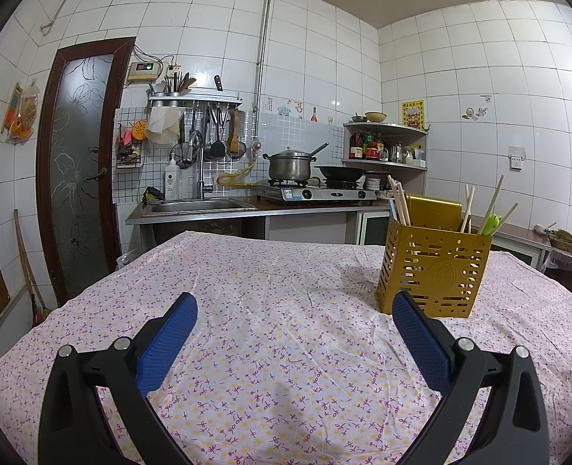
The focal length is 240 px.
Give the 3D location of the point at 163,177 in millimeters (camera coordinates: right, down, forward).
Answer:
(-747, -333, 1279)

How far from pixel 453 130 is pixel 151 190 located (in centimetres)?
220.4

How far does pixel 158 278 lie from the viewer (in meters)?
0.348

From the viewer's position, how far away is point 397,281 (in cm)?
28.4

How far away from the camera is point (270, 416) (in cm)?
14.4

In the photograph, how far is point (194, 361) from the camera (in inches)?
7.77

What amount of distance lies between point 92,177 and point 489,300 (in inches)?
69.47

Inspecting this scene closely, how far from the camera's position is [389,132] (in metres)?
1.785

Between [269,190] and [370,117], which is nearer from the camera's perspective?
[269,190]

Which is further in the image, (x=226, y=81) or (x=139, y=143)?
(x=226, y=81)

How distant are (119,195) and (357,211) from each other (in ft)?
4.726

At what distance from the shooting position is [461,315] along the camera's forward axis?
268mm

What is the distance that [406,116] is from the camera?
1797mm

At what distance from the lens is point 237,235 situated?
1115 millimetres

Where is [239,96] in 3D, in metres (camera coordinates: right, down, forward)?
(-0.318, -0.907, 1.380)

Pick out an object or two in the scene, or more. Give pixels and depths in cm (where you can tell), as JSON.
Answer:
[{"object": "floral tablecloth", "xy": [278, 329], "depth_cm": 26.0}, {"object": "sink", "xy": [201, 206]}, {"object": "pot", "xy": [291, 164], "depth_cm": 126.1}, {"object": "yellow perforated utensil holder", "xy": [435, 272], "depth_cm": 26.8}]

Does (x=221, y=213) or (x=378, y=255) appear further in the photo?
(x=221, y=213)

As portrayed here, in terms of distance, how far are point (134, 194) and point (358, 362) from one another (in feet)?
4.788
